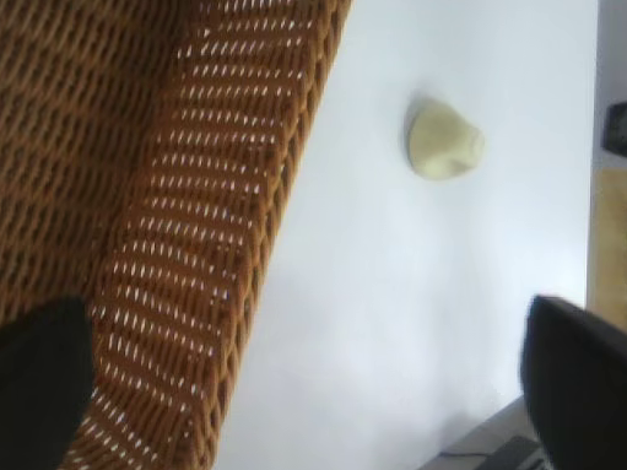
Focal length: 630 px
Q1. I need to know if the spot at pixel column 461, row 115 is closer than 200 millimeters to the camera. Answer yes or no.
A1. No

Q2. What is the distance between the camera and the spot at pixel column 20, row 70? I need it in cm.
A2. 25.6 centimeters

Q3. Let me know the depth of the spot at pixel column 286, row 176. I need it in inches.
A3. 10.1 inches

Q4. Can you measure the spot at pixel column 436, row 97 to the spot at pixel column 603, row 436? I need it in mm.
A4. 412 millimeters

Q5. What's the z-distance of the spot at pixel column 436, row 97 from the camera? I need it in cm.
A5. 48.3 centimeters

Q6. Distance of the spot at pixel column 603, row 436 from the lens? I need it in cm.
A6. 9.8 centimeters

